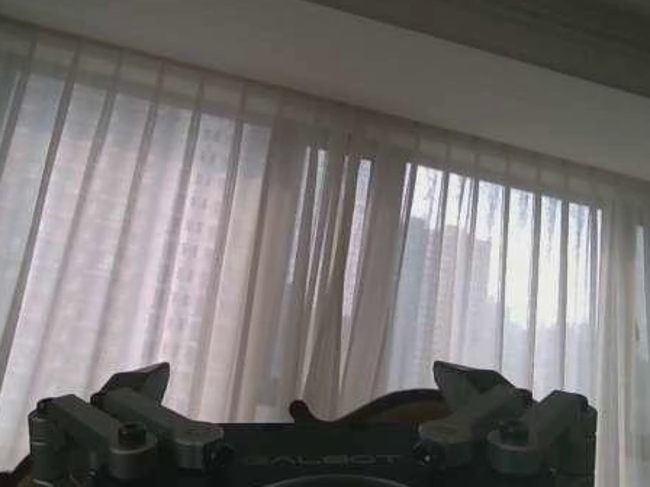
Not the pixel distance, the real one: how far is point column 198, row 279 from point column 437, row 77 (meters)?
1.276 meters

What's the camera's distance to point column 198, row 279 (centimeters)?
244.4 centimeters

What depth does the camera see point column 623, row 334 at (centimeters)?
308.5 centimeters

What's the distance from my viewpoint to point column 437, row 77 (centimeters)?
223.4 centimeters

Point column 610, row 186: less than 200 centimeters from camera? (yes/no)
no

